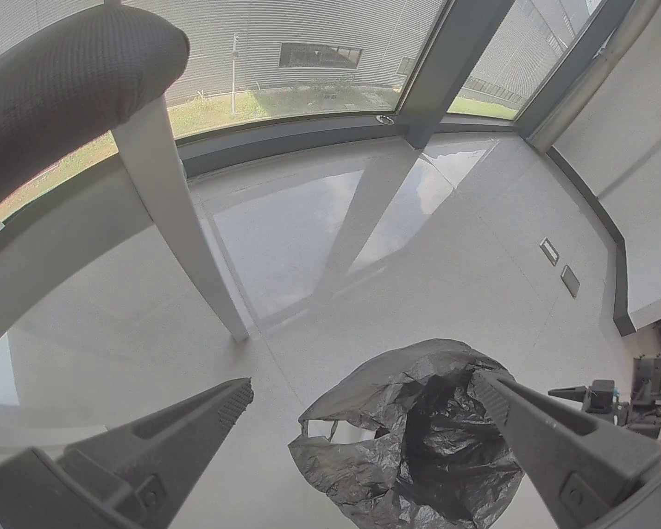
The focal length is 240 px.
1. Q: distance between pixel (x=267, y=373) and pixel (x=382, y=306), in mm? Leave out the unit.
274
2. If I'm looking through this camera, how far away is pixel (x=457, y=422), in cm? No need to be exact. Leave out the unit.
24
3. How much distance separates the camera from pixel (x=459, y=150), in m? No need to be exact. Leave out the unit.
0.96
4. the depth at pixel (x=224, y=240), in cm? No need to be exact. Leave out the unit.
51
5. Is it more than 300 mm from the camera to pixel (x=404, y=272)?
Yep
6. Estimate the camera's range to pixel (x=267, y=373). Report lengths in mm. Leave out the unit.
405
